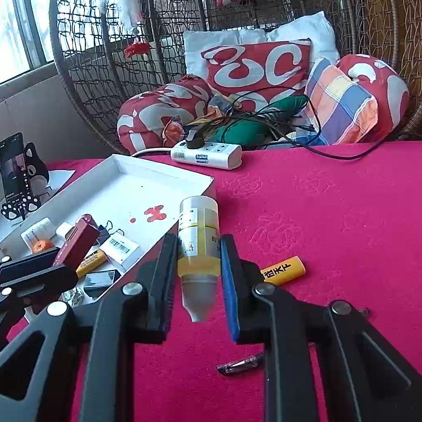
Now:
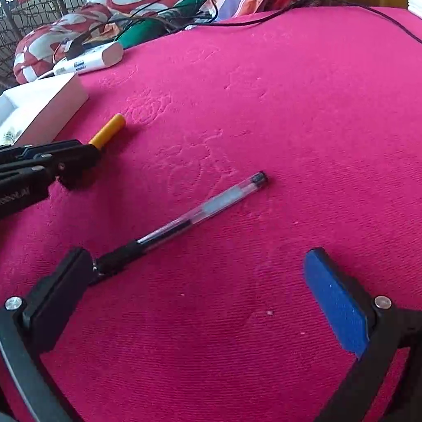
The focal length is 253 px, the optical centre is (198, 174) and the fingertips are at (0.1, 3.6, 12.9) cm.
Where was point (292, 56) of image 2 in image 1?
[389, 204]
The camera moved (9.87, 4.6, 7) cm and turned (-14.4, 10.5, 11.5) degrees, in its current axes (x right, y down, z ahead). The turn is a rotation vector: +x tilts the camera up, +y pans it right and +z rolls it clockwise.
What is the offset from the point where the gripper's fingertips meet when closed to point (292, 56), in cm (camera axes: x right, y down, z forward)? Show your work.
Match in image 1: (389, 204)
Lens distortion: too large to triangulate
Depth ≈ 22.9 cm
Right of the camera ≈ 9.8 cm
Down from the camera ≈ -12.3 cm
Offset = (right, down, depth) - fingertips = (9.8, -12.3, 22.9) - (0.1, 3.6, 12.9) = (9.7, -15.9, 10.0) cm
Between the fingers? no
